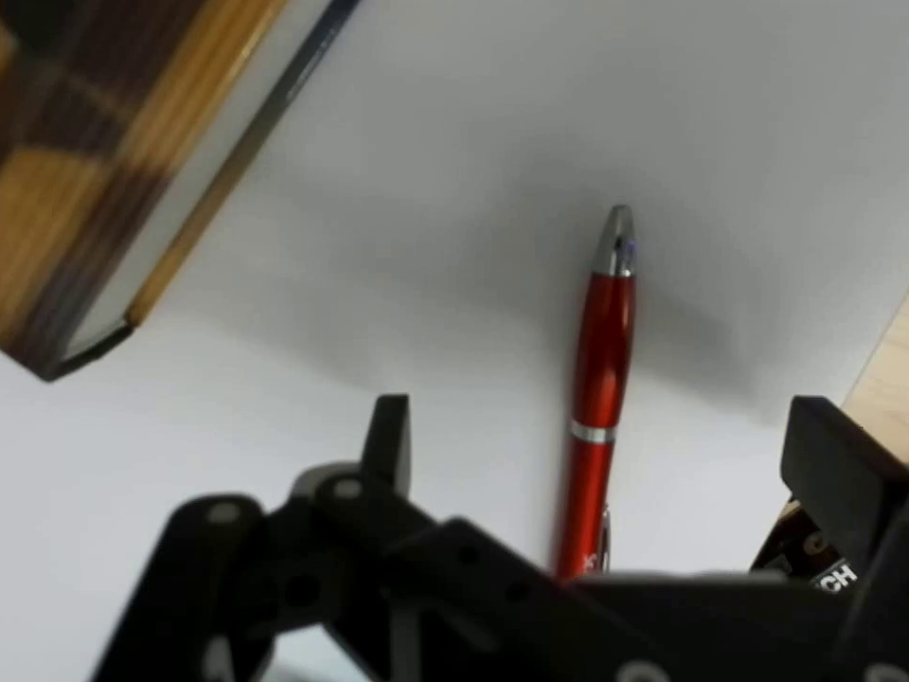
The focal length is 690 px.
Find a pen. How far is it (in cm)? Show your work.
Location: (601, 379)
Opposite edges: (572, 390), (624, 396)
Apparent span = sqrt((624 - 572)**2 + (396 - 390)**2) = 52 px
Actual span ~ 1.3 cm
Depth = focal length * actual span / apparent span = 690 * 1.3 / 52 = 17.2 cm
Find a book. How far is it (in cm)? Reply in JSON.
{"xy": [44, 161], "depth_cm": 13.1}
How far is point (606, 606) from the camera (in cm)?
8.9
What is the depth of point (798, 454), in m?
0.15
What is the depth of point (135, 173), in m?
0.13
